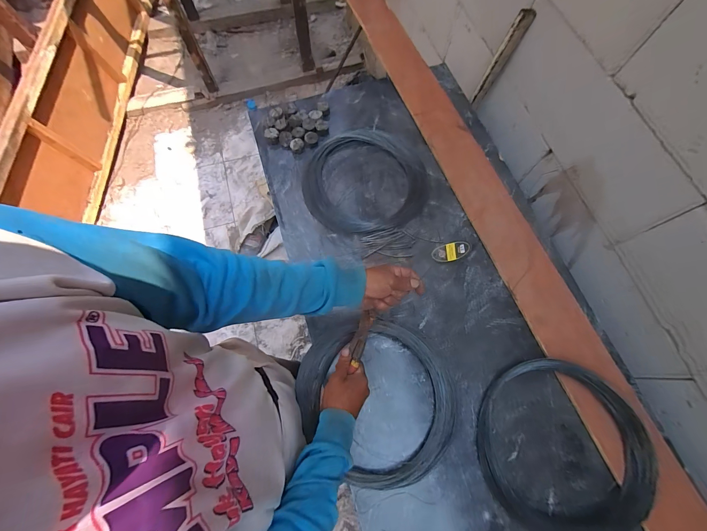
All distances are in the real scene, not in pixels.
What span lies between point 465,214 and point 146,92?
6.203 ft

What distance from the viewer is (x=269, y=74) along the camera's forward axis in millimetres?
1798

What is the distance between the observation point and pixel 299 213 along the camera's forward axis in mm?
737

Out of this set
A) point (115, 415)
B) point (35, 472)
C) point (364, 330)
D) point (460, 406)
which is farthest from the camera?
point (460, 406)

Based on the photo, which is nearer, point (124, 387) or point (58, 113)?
point (124, 387)

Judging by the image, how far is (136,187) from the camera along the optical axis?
1.559 meters

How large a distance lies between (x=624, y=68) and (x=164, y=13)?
2.303 metres

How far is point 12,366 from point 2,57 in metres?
2.410

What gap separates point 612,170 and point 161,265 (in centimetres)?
87.4

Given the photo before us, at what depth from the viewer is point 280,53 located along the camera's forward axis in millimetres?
1862

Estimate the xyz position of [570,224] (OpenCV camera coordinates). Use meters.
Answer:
(0.574, -0.108, 0.794)

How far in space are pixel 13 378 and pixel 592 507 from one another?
2.625 feet

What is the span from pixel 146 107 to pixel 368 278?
187.6 cm

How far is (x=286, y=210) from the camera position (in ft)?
2.416

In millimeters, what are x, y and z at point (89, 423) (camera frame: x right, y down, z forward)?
(-164, 98, 186)

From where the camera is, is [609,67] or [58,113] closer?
[609,67]

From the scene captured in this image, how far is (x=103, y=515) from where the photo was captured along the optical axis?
0.169m

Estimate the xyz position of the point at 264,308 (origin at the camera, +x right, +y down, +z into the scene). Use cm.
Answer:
(-13.3, 6.4, 44.9)

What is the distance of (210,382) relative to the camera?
319mm

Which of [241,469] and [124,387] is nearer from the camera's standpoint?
[124,387]

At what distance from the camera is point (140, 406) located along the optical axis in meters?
0.223

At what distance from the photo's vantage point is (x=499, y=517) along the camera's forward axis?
532 mm

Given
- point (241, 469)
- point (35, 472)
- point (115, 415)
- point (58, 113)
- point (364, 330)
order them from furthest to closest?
1. point (58, 113)
2. point (364, 330)
3. point (241, 469)
4. point (115, 415)
5. point (35, 472)
